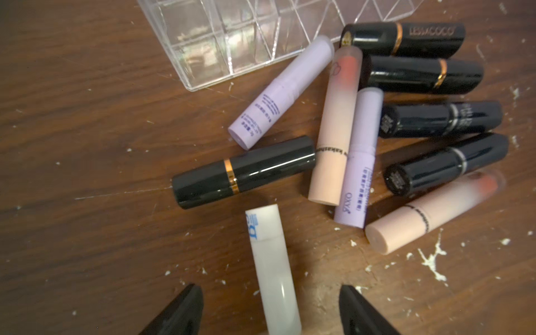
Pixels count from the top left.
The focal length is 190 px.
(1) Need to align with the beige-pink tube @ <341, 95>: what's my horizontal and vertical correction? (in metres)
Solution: 0.046 to the right / 0.080 up
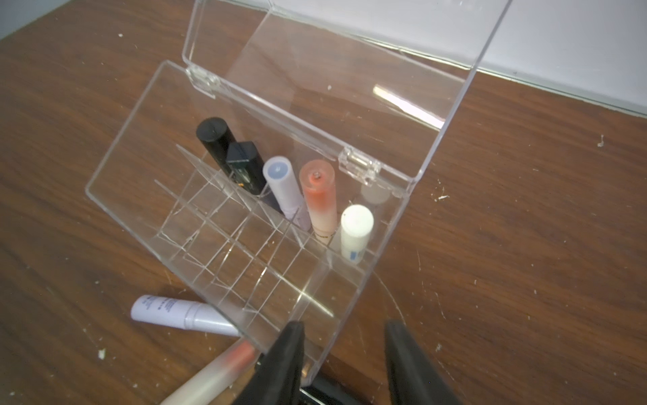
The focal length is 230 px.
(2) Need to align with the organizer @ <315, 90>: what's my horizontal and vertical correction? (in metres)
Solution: 0.027 to the left / 0.078 up
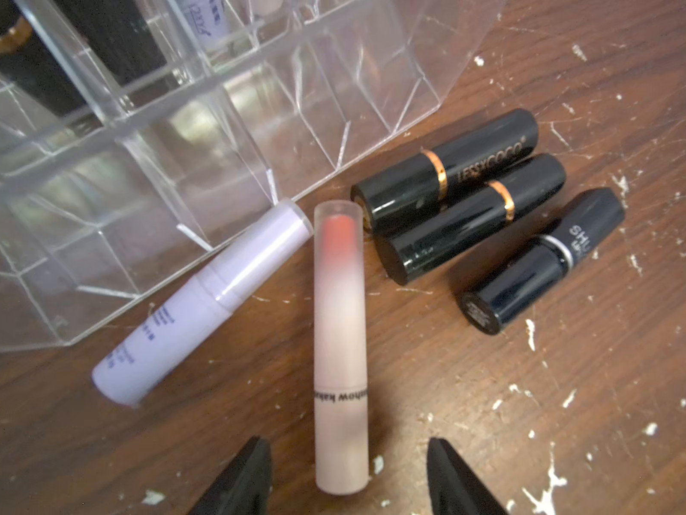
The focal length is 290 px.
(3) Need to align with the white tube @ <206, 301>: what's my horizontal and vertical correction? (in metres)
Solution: 0.046 to the left / 0.038 up
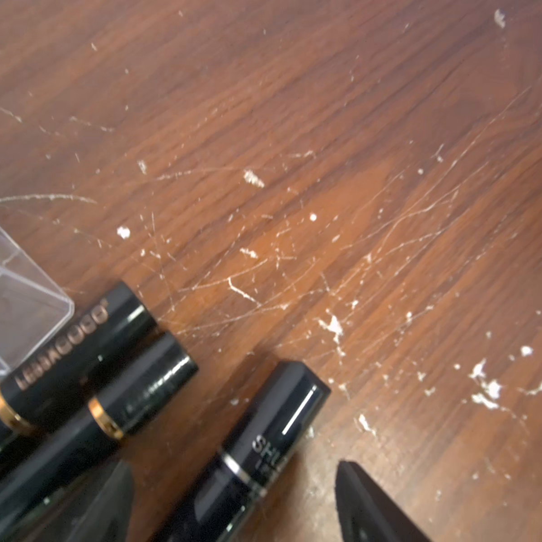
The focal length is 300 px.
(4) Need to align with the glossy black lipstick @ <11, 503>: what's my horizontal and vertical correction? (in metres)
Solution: 0.064 to the left / 0.002 down
